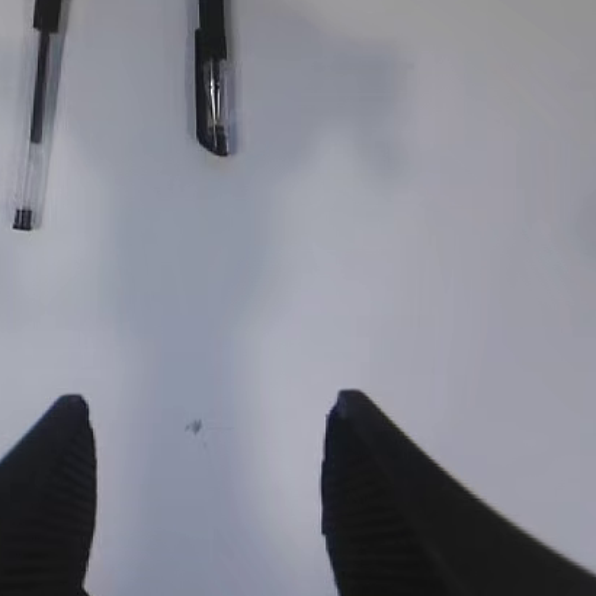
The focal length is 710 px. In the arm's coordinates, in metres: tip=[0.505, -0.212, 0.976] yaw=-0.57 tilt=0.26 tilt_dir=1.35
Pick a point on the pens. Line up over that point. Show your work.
Pens: pixel (41, 74)
Going straight down, the gripper lands at: (234, 247)
Error right in the image ≈ -0.081 m
Error up in the image ≈ 0.071 m
Image right, in the arm's axes = (cos(yaw), sin(yaw)) = (cos(-0.57), sin(-0.57)) = (0.842, -0.540)
Image up, in the arm's axes = (-sin(yaw), cos(yaw)) = (0.540, 0.842)
Move = error right × image right + error up × image up = -0.081 × (0.842, -0.540) + 0.071 × (0.540, 0.842) = (-0.030, 0.104) m
New position = tip + move = (0.505, -0.212) + (-0.030, 0.104) = (0.475, -0.108) m
Length of the move = √((-0.030)² + 0.104²) = 0.108 m
Lined up to begin with (within 0.02 m)? 0.108 ≥ 0.02, so no
